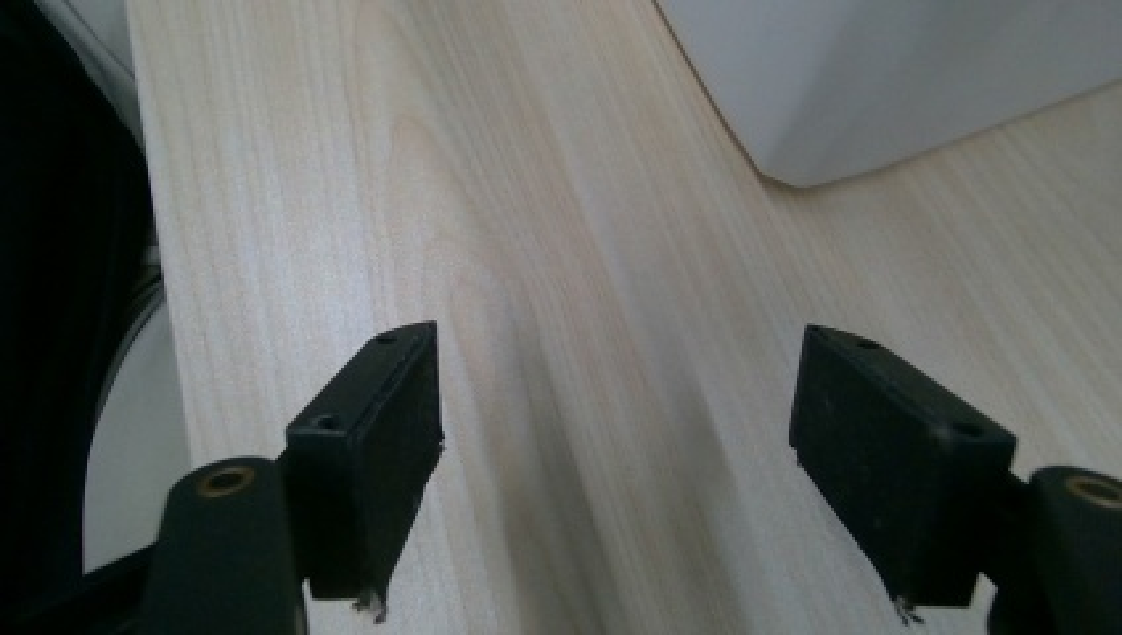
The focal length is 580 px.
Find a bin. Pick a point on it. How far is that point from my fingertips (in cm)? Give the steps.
Where the fingertips would meet: at (605, 350), depth ≈ 11.2 cm
Bin: at (887, 80), depth ≈ 10.4 cm
Forward = object depth − fingertip depth = 10.4 − 11.2 = -0.8 cm
Right of the fingertips ≈ 5.1 cm
Down from the fingertips ≈ -4.9 cm
Straight-line distance = √(forward² + right² + down²) = √((-0.8)² + 5.1² + (-4.9)²) = 7.1 cm
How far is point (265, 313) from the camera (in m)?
0.14
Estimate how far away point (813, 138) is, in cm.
12.2
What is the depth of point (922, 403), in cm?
6.9
